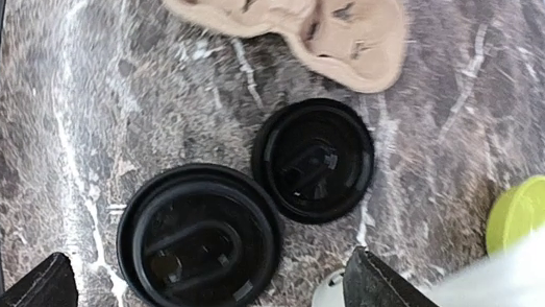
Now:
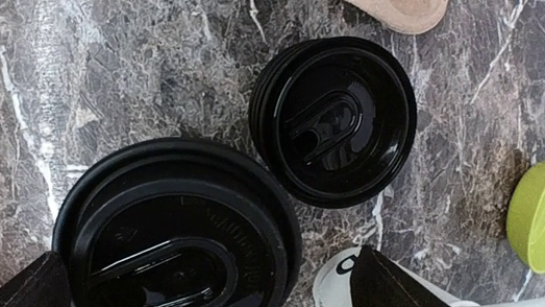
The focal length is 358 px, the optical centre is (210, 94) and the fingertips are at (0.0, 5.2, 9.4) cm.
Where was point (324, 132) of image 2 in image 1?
[306, 169]
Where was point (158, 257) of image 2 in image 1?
[189, 235]
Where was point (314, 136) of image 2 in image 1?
[298, 173]
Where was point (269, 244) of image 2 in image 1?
[261, 228]
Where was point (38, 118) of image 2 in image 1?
[88, 168]
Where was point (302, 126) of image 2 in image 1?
[289, 166]
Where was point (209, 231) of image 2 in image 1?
[220, 215]
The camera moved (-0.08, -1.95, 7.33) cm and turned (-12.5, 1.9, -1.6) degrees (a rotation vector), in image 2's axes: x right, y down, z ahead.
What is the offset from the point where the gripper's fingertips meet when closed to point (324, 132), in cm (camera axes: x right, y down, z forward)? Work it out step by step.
Match in image 1: (306, 169)
Lens distortion: too large to triangulate
Depth by eye: about 18.7 cm
Right of the camera: about 6.2 cm
Down from the camera: about 2.0 cm
Offset = (right, down, depth) - fingertips = (6.2, 2.0, 18.7) - (0.0, 5.2, 9.4) = (6.2, -3.2, 9.3) cm
Between the fingers? no
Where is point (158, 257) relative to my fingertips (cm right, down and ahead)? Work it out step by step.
Match in image 1: (189, 235)
Lens distortion: large, but it mostly cancels out here
Corrected for the turn = (189, 235) rotated by (12.5, -1.9, 1.6) degrees = (176, 150)
Parallax in y = 150 - 257 = -107 px
Pixels from centre = 150 - 94 = 56 px
Depth = (focal length * move down - pixels from centre * move ahead) / parallax = (358 * (-1.95) - 56 * 7.33) / (-107) = (-698.1 - 410.48) / (-107) = -1108.58 / (-107) = 10.4 cm
Right of the camera: about -1.6 cm
Down from the camera: about 5.1 cm
Offset = (right, down, depth) - fingertips = (-1.6, 5.1, 10.4) - (0.0, 5.2, 9.4) = (-1.6, -0.1, 1.0) cm
Between the fingers? maybe
